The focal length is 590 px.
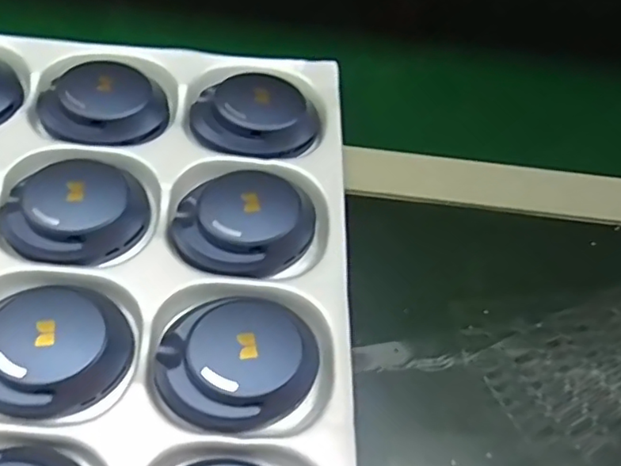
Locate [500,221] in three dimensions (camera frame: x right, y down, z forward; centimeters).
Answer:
(13.6, -0.9, 44.3)

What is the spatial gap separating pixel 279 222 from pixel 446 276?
0.122 m

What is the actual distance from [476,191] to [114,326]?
27.6cm

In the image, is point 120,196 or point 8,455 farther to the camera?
point 120,196

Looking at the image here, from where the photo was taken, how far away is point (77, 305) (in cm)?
32.9

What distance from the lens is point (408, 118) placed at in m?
0.922

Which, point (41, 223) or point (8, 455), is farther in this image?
point (41, 223)

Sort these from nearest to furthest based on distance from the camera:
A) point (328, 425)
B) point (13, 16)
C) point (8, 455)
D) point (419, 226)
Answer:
point (8, 455)
point (328, 425)
point (419, 226)
point (13, 16)

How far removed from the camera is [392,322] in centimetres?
38.3

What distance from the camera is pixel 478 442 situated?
358mm

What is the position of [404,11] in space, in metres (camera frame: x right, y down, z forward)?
(0.122, -0.294, 0.791)

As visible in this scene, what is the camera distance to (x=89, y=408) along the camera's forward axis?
1.037 feet

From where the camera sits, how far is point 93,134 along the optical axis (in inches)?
15.91

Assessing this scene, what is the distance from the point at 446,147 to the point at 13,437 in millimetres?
780

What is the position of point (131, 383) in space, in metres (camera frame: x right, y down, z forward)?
(-0.101, 0.085, 0.325)

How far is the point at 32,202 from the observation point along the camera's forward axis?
0.354m

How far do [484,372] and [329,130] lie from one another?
0.197 meters

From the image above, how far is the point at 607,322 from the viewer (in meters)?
0.414

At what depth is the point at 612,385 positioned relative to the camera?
1.278 ft

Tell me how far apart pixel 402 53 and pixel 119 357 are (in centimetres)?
64.6

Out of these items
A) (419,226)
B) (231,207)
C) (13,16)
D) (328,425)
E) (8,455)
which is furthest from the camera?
(13,16)

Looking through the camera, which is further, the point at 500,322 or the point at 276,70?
the point at 276,70

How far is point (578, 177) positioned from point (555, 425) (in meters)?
0.191
